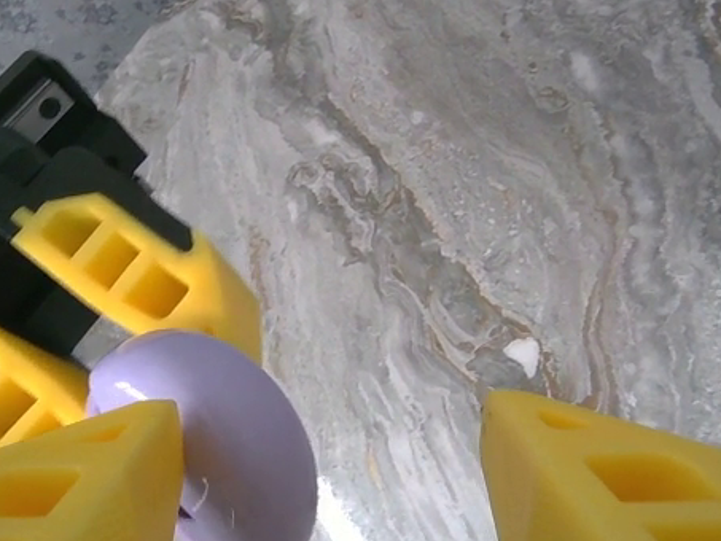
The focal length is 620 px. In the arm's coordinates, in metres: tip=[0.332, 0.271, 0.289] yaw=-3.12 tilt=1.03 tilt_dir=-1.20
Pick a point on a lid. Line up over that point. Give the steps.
Lid: at (220, 444)
Spot straight below the gripper: (610, 486)
Offset right in the picture ≈ -0.021 m
Offset up in the picture ≈ -0.002 m
Picture right, in the arm's axes = (cos(yaw), sin(yaw)) = (cos(-3.12), sin(-3.12)) = (-1.000, -0.022)
Picture up, in the arm's axes = (-sin(yaw), cos(yaw)) = (0.022, -1.000)
Move = offset right · picture right + offset up · picture up = -0.021 · (-1.000, -0.022) + (-0.002) · (0.022, -1.000) = (0.021, 0.002) m
Goal = tip + move = (0.332, 0.271) + (0.021, 0.002) = (0.353, 0.273) m
Distance to move = √(0.021² + 0.002²) = 0.021 m
Lined up before the move (within 0.02 m)? 0.021 ≥ 0.02, so no
